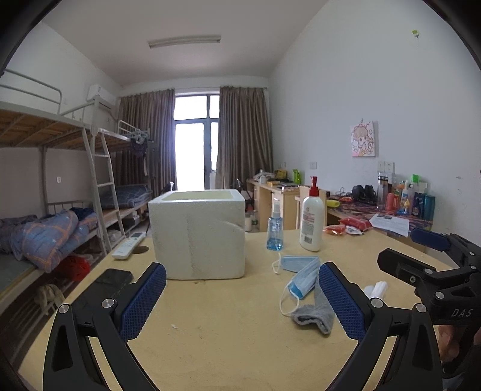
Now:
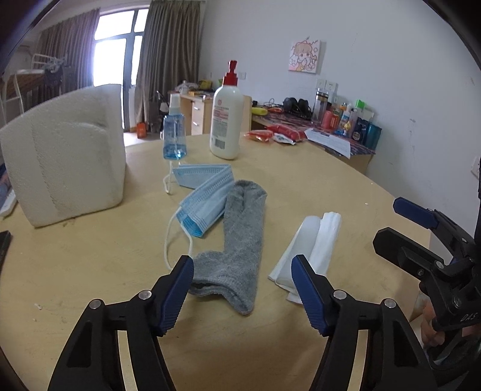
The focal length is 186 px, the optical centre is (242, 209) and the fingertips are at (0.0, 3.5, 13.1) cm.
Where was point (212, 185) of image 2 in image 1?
[309, 269]
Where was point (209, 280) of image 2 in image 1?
[310, 315]
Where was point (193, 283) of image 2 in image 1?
[300, 318]
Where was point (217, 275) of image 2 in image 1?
[314, 313]
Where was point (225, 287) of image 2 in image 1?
[318, 319]
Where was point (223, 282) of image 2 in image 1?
[317, 316]
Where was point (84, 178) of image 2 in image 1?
[223, 256]
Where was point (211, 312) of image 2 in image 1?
[306, 335]
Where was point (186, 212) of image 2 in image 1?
[294, 284]
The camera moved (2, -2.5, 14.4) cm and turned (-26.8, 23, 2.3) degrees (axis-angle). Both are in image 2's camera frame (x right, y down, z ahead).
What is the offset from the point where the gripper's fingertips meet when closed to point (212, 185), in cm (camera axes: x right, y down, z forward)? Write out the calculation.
In image 1: (309, 269)
Lens distortion: too large to triangulate
Depth by eye ≈ 21.1 cm
Right of the camera = (x − centre x) × depth ÷ focal length = (212 − 242) × 21.1 ÷ 186 = -3.4 cm
Down from the camera = (y − centre y) × depth ÷ focal length = (185 − 209) × 21.1 ÷ 186 = -2.7 cm
From the fingertips = (right, down, depth) − fingertips = (-3.4, -2.7, 21.1) − (0.0, 3.5, 13.1) = (-3.4, -6.2, 8.0) cm
Between the fingers? no
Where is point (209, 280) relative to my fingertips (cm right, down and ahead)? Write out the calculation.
In image 1: (310, 315)
Lens distortion: too large to triangulate
Depth by eye ≈ 12.8 cm
Right of the camera ≈ -2.4 cm
Down from the camera ≈ 5.2 cm
From the fingertips = (right, down, depth) − fingertips = (-2.4, 5.2, 12.8) − (0.0, 3.5, 13.1) = (-2.4, 1.7, -0.3) cm
Between the fingers? maybe
